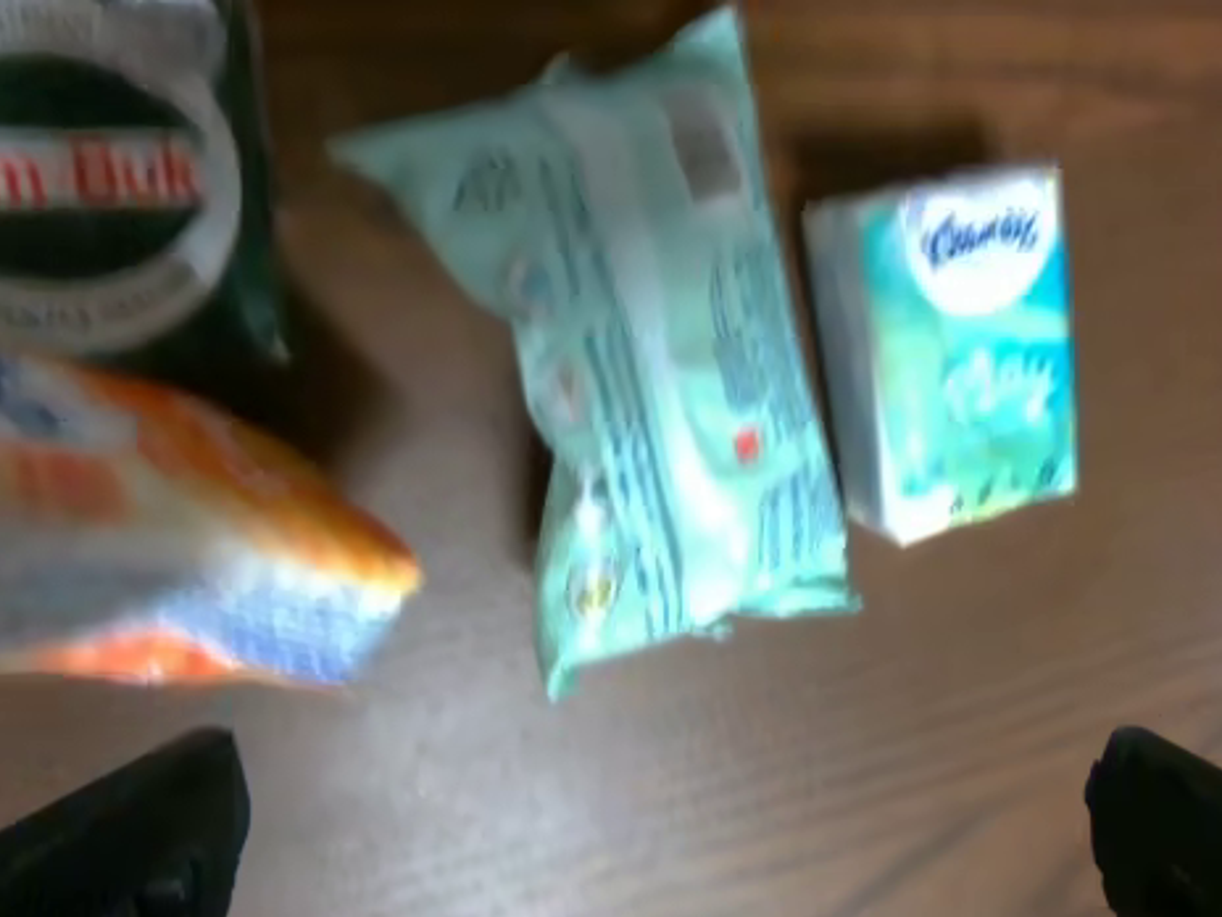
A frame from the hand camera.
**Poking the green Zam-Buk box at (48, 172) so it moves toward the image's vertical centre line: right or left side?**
left

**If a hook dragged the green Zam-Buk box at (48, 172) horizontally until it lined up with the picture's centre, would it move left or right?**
right

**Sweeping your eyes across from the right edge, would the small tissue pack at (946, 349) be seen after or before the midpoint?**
before

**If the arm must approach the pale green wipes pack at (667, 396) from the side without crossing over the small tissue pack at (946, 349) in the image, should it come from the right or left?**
left

